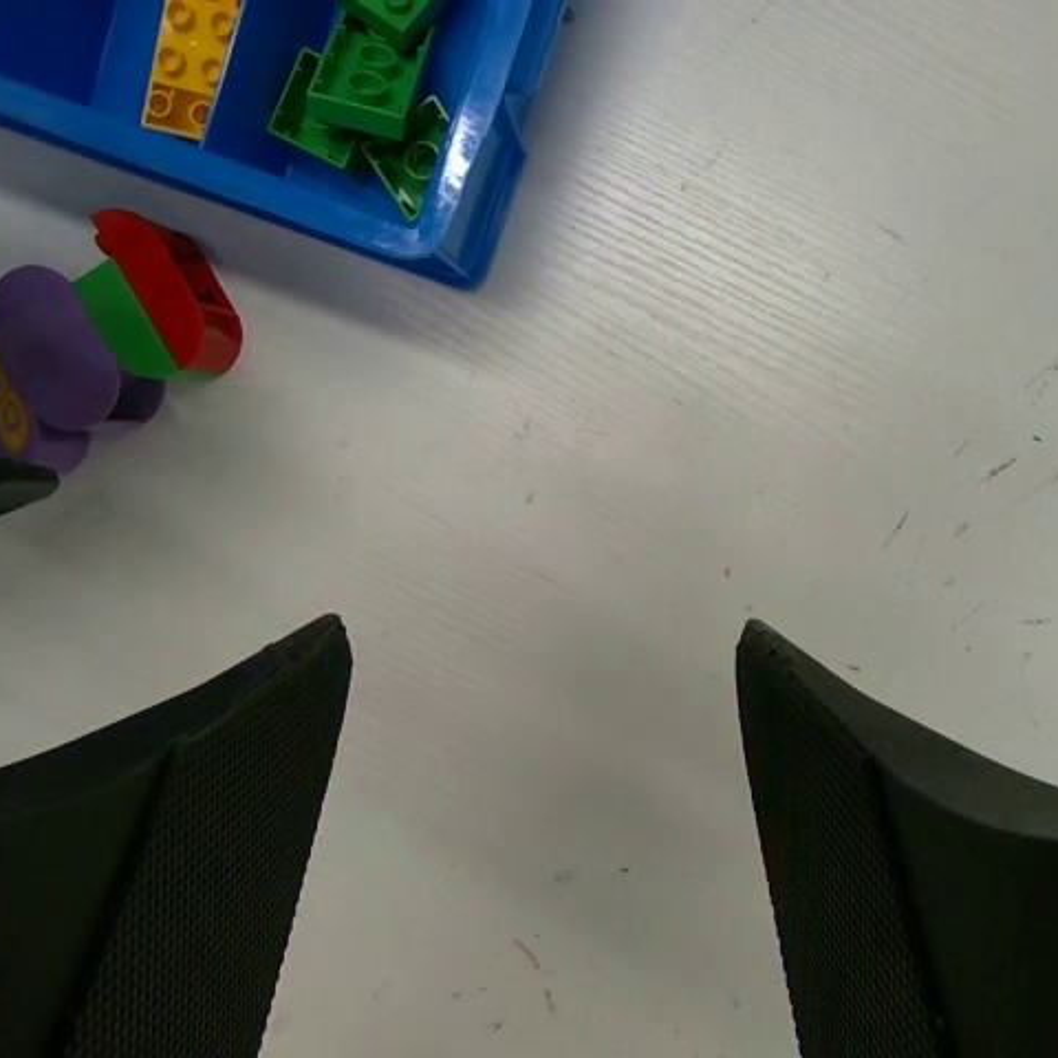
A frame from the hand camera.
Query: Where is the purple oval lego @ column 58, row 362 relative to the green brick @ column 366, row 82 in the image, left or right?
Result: left
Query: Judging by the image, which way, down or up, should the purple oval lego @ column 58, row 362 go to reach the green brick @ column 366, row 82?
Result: up
